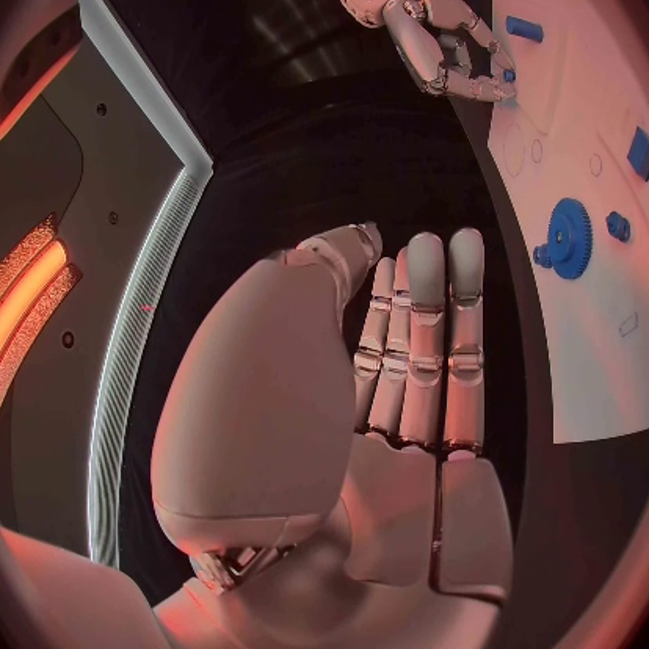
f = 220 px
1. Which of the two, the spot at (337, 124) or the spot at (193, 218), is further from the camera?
The spot at (193, 218).
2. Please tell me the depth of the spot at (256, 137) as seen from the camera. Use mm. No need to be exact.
About 1302 millimetres.
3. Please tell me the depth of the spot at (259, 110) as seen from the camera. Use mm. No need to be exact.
About 1143 millimetres.
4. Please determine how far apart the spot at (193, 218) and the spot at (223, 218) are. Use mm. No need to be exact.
About 410 millimetres.
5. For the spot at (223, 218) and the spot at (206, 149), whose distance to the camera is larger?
The spot at (206, 149).
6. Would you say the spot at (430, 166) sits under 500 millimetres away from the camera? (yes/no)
No.
